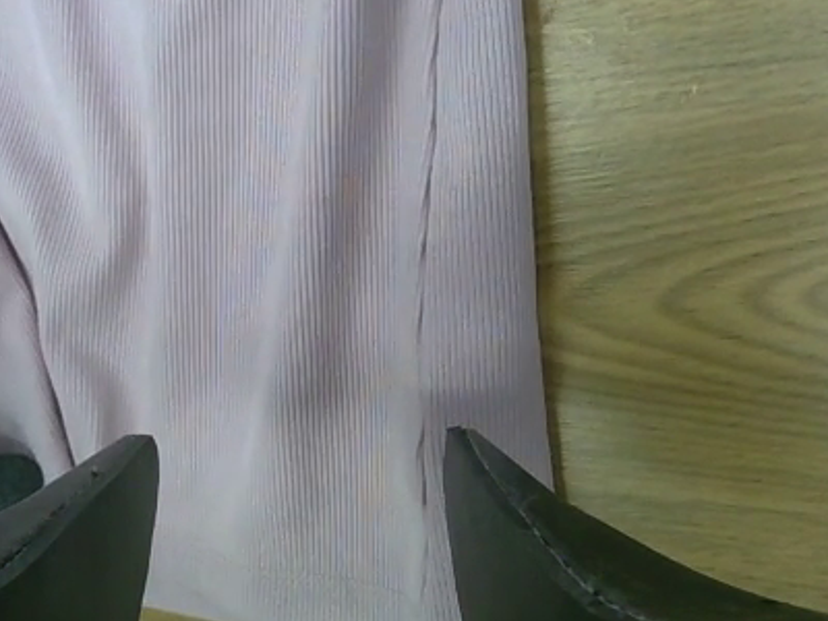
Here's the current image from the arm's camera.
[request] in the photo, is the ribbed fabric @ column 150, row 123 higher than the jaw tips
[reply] Yes.
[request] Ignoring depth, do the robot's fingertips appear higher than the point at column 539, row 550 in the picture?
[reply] Yes.
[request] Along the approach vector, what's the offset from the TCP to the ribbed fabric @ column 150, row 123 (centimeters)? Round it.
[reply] Looks like 11 centimeters.
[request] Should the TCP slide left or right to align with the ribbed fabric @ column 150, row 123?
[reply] My answer: left.
